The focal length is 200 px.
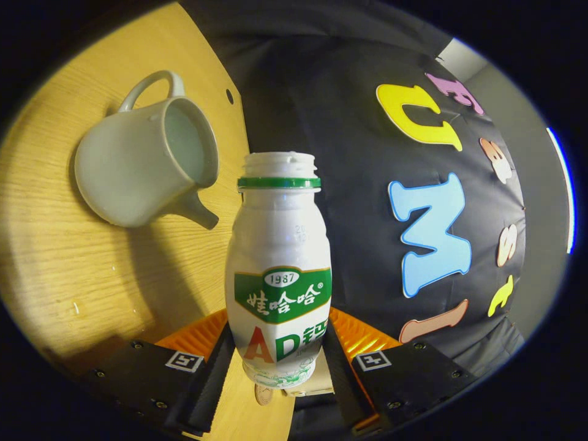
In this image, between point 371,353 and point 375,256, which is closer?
point 371,353

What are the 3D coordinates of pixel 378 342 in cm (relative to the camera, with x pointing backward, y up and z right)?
(-7.9, -7.3, 4.7)

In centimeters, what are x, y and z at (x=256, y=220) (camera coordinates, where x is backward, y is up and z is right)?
(-8.0, 0.0, -1.6)

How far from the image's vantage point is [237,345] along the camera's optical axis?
93 mm

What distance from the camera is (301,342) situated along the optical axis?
8.5 centimetres

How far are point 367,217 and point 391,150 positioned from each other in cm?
22.9

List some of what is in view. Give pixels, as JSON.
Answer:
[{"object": "white teapot", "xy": [147, 165]}, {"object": "white water bottle", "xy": [279, 257]}]

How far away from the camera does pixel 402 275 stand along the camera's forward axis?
0.464m

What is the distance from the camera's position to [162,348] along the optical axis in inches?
2.22

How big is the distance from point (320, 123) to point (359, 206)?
287 mm

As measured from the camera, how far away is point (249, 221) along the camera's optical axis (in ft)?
0.267

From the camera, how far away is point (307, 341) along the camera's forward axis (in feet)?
0.287

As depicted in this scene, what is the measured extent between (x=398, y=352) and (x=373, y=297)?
1.577 feet

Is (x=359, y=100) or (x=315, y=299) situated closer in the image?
(x=315, y=299)

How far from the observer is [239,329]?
8.6cm

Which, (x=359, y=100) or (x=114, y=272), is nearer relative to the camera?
(x=114, y=272)

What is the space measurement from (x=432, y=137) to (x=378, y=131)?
0.206 m

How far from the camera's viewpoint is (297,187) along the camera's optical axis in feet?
0.265
